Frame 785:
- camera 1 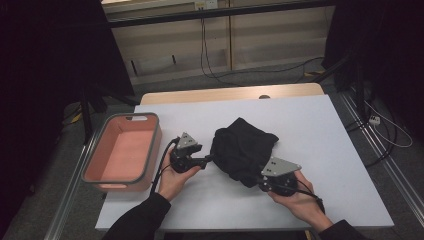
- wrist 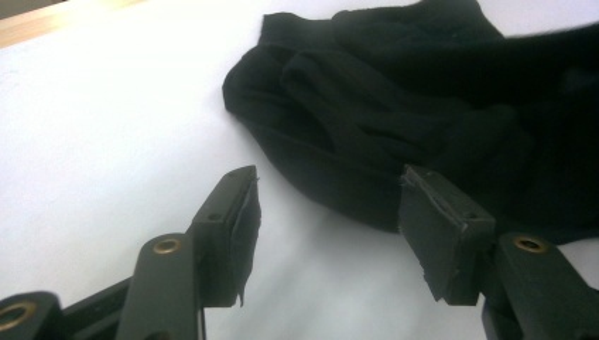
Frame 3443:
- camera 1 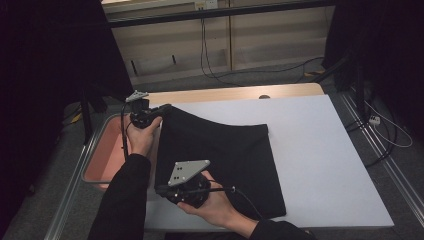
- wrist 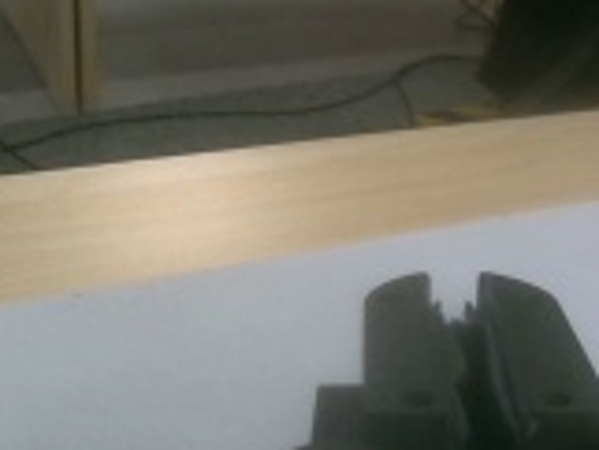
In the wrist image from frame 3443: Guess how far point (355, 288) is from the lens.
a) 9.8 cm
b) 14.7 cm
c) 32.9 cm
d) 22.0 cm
c) 32.9 cm

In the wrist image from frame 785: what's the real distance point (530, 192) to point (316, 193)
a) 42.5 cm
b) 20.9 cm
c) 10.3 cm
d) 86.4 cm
c) 10.3 cm

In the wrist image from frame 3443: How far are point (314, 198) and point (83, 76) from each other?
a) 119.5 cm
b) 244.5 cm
a) 119.5 cm

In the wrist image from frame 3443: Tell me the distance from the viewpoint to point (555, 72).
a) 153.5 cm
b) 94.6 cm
a) 153.5 cm

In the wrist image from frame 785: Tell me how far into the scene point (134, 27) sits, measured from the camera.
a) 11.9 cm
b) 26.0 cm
b) 26.0 cm

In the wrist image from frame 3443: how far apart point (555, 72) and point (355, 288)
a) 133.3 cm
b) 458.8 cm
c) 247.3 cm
a) 133.3 cm

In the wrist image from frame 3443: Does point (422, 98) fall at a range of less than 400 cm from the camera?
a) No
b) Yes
b) Yes

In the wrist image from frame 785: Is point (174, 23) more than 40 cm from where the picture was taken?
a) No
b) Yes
a) No

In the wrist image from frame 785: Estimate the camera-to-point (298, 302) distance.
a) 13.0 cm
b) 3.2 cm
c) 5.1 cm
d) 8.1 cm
a) 13.0 cm

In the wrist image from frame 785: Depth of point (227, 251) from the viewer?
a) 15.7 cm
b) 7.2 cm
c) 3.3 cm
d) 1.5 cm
b) 7.2 cm

